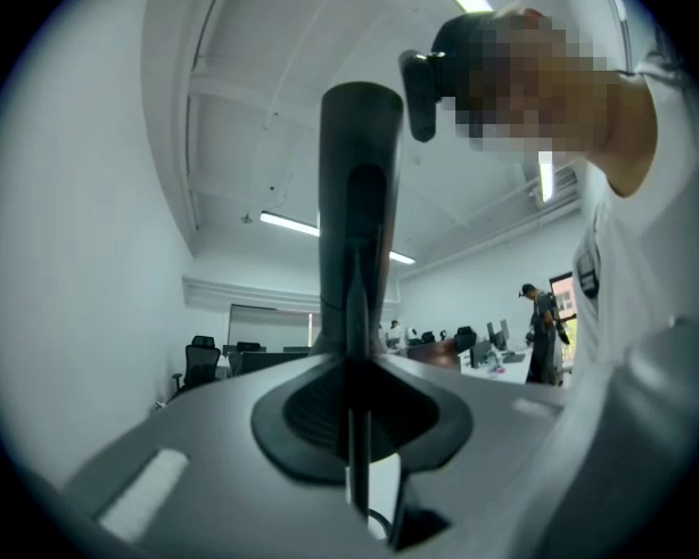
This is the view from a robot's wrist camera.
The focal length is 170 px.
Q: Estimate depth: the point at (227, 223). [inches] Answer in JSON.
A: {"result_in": 121.3}
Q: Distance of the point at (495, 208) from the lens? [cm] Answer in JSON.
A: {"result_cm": 300.3}
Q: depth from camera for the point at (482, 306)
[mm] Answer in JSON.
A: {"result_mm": 3387}
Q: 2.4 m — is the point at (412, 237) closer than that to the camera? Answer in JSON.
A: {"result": false}
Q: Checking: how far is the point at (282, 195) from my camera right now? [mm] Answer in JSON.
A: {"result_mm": 2694}
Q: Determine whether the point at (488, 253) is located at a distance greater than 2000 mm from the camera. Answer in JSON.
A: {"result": true}
